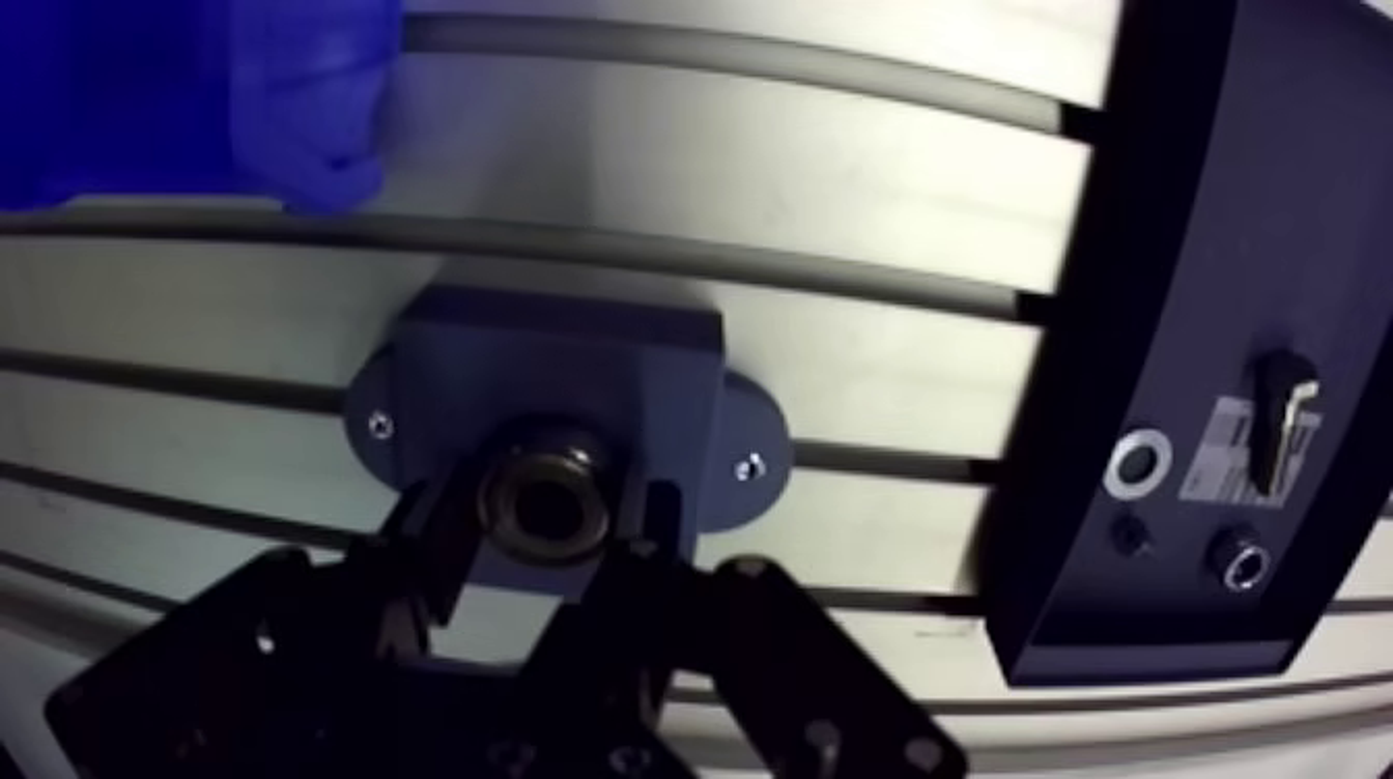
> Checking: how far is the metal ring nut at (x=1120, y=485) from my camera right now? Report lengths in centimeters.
Approximately 20.5 cm
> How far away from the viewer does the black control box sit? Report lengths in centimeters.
Approximately 20.4 cm
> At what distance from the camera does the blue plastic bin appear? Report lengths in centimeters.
Approximately 11.0 cm
